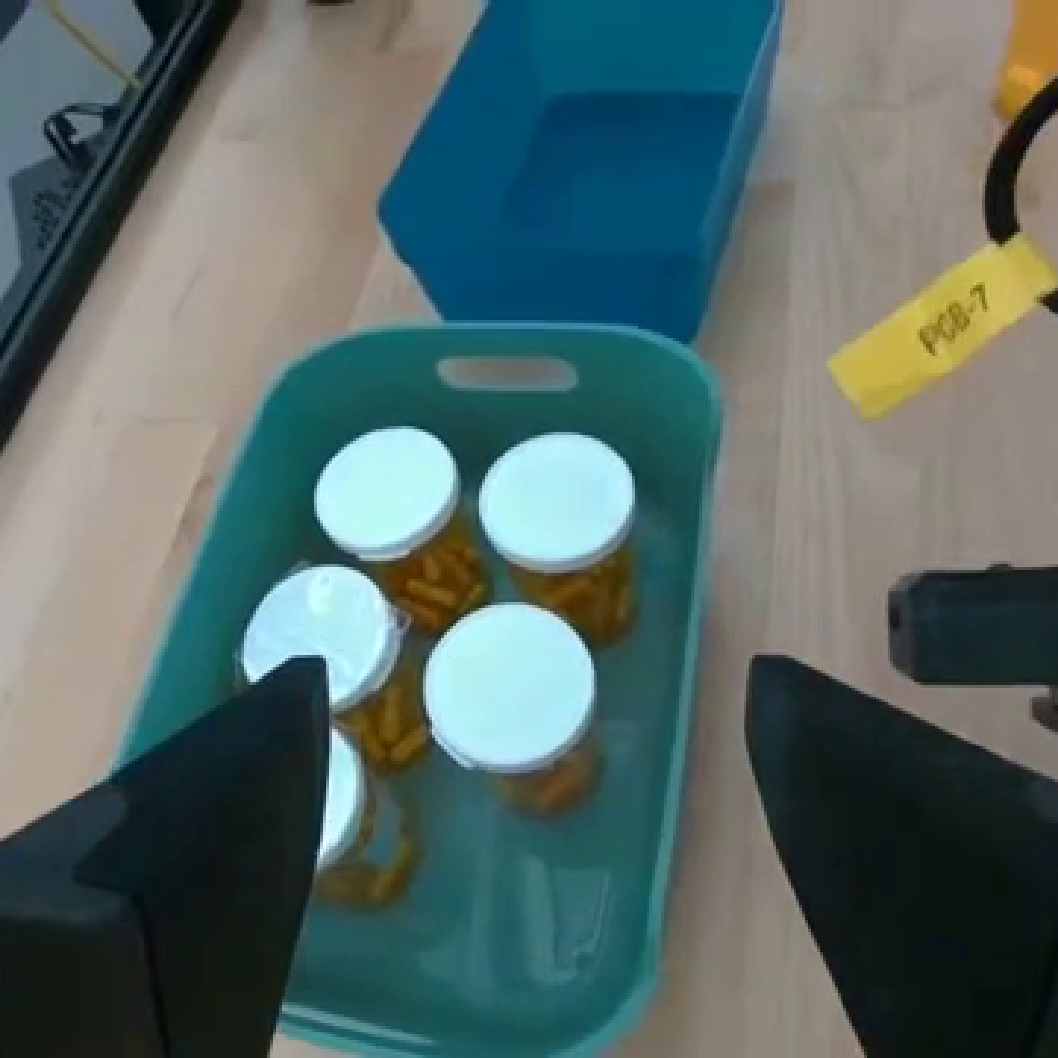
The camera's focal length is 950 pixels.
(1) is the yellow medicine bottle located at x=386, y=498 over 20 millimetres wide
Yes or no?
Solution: yes
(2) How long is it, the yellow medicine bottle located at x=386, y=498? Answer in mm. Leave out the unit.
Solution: 67
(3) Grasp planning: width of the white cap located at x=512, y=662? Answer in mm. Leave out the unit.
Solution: 44
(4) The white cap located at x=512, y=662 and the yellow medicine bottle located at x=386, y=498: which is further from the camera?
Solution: yellow medicine bottle
